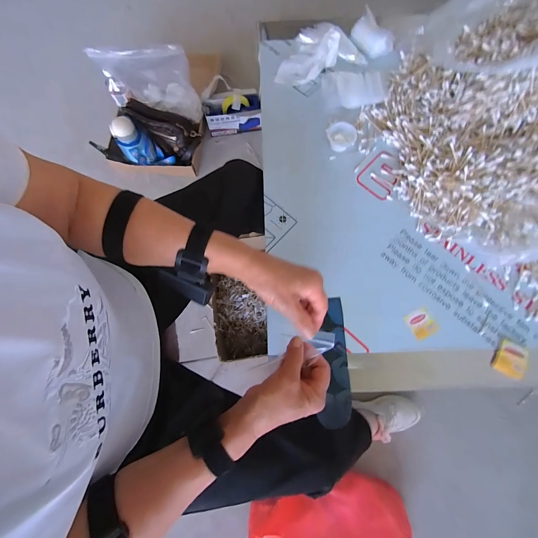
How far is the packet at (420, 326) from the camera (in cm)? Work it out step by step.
Edges: (413, 311), (429, 336)
Real span ≈ 4.8 cm
Span in the image = √((429 - 413)² + (336 - 311)²) = 30 px
Focal length ≈ 270 px
Depth = focal length · real span / span in the image = 270 · 4.8 / 30 = 43.2 cm
